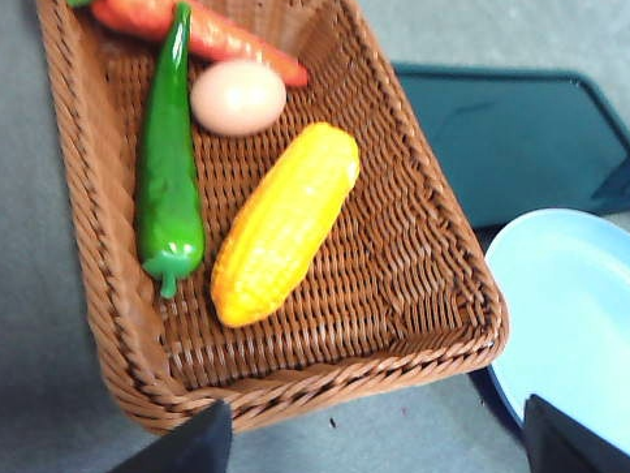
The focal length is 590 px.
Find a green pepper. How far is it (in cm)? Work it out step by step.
Position in the image: (168, 168)
Edge pixels: (139, 152), (193, 150)
Apparent size = sqrt((193 - 139)**2 + (152 - 150)**2) = 54 px
Real size ~ 2.8 cm
Distance = focal length * real size / apparent size = 590 * 2.8 / 54 = 30.6 cm
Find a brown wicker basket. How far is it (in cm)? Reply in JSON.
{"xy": [435, 312], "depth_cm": 33.8}
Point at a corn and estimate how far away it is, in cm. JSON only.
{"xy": [285, 223], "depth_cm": 30.1}
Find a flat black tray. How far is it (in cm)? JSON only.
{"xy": [513, 129], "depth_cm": 51.7}
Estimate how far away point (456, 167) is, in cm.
46.0
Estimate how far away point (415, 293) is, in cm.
34.9
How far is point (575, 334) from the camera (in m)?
0.418
